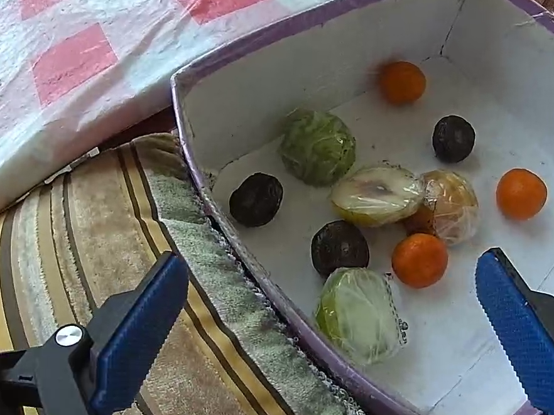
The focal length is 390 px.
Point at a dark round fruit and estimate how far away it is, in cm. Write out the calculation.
Pixel: (339, 248)
Endpoints: (311, 255), (365, 239)
Span in the image = sqrt((365 - 311)**2 + (255 - 239)**2) = 56 px
True span ~ 3.8 cm
Depth = focal length * true span / span in the image = 390 * 3.8 / 56 = 26.5 cm
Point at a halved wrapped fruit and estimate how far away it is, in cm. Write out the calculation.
Pixel: (377, 195)
Endpoints: (334, 206), (422, 183)
Span in the image = sqrt((422 - 334)**2 + (206 - 183)**2) = 91 px
True span ~ 6.4 cm
Depth = focal length * true span / span in the image = 390 * 6.4 / 91 = 27.4 cm
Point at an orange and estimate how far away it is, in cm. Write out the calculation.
Pixel: (402, 82)
Endpoints: (375, 83), (426, 83)
Span in the image = 426 - 375 = 51 px
True span ~ 4.7 cm
Depth = focal length * true span / span in the image = 390 * 4.7 / 51 = 35.9 cm
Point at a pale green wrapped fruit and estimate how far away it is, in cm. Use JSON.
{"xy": [360, 316], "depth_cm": 20.6}
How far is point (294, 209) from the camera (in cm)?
28.7
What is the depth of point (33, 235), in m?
0.14
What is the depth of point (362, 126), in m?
0.34
